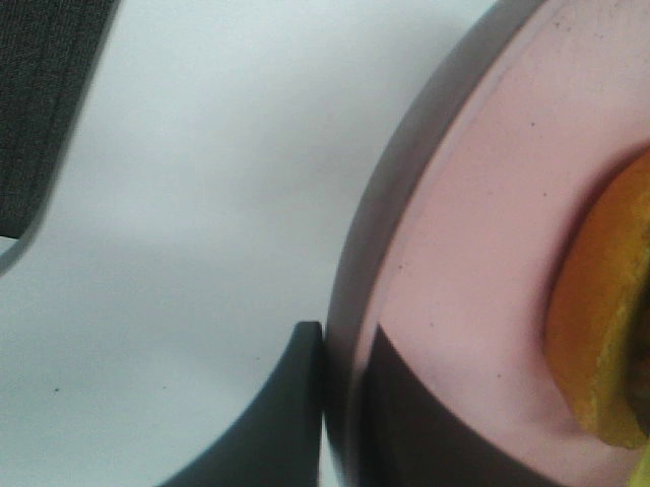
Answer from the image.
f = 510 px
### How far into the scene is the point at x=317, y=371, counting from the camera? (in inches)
roughly 3.7 inches

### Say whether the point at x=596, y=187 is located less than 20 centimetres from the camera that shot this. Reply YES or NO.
YES

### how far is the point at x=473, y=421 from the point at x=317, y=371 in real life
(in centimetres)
roughly 6.6 centimetres

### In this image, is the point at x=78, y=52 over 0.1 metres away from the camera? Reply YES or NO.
YES

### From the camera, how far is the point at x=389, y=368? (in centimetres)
roughly 9.0 centimetres

